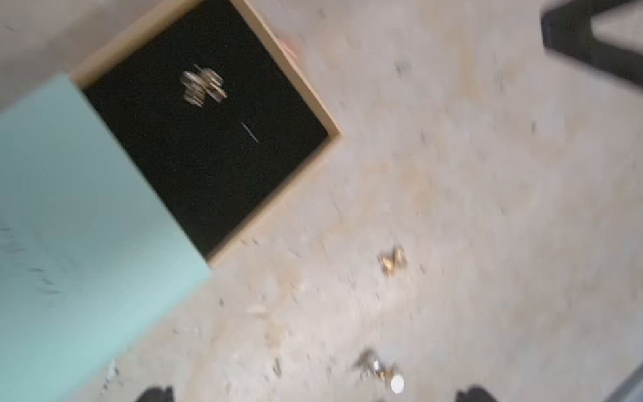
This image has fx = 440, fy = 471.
Q: Out of point (409, 300) and point (282, 88), which one is the farther away?
A: Point (409, 300)
Q: Out of point (529, 395) and point (97, 95), which one is the farther away?
A: Point (529, 395)
Q: Out of point (254, 207) and point (548, 115), which one is the farther away?
A: Point (548, 115)
Q: Is point (148, 311) nearer than 7cm to the camera or not? Answer yes or no.
A: No
